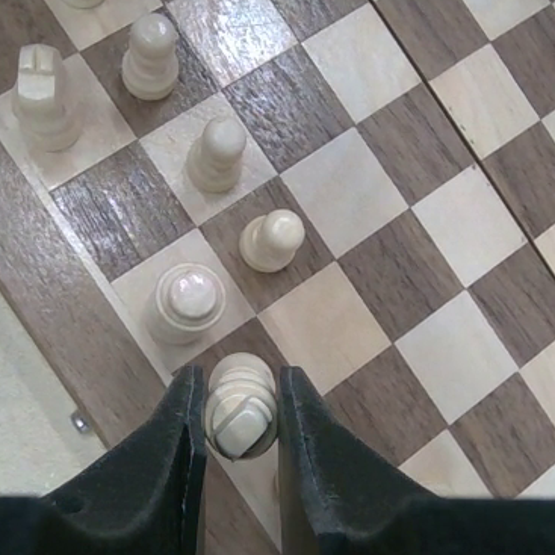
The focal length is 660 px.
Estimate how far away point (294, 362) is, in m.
0.192
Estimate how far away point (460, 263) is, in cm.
20.5
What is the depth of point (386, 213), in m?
0.202
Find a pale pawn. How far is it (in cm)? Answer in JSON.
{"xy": [150, 62], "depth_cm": 17.4}
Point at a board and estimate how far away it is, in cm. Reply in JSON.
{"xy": [507, 247], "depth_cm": 20.9}
